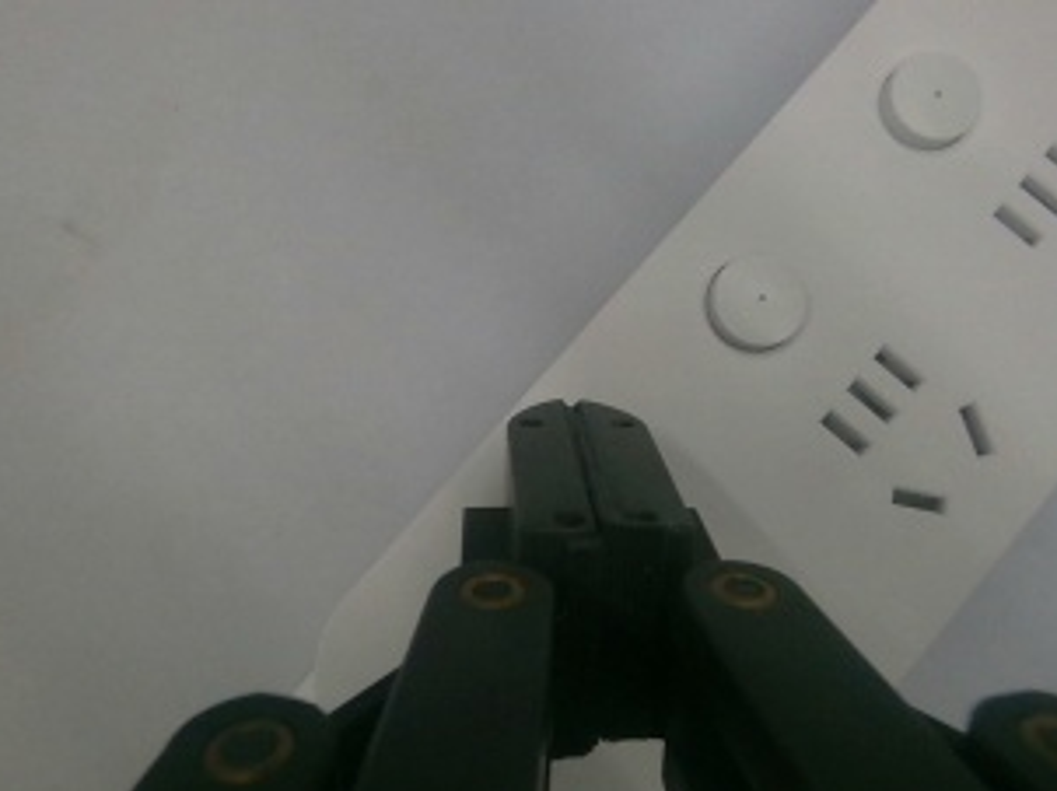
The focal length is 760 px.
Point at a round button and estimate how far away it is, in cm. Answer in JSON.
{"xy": [932, 89], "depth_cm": 11.3}
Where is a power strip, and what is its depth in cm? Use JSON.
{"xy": [880, 341], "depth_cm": 11.0}
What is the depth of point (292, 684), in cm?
13.6
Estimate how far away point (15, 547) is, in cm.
13.7
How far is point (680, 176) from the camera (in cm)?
14.6
